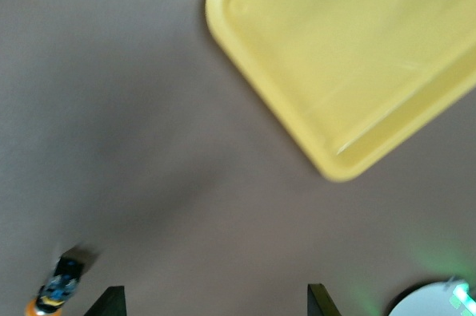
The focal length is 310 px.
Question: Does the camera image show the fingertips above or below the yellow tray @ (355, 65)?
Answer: In the camera image, the fingertips are below the yellow tray @ (355, 65).

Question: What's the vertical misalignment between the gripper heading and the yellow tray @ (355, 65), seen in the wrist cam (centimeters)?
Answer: Jog 16.3cm up.

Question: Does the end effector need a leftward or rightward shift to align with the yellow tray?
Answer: Hmm, right.

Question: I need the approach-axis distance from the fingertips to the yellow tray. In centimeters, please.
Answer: Roughly 19.1cm ahead of the tips.

